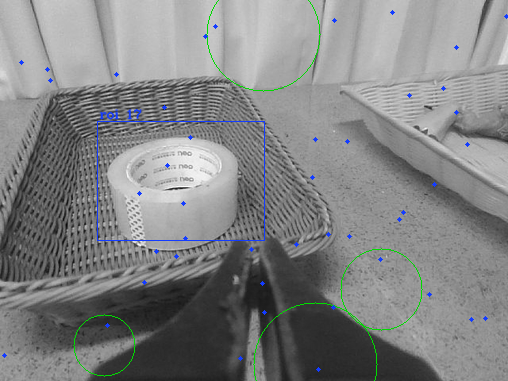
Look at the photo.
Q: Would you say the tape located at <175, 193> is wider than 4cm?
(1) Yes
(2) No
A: (1) Yes
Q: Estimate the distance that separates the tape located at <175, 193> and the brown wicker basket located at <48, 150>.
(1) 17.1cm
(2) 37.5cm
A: (1) 17.1cm
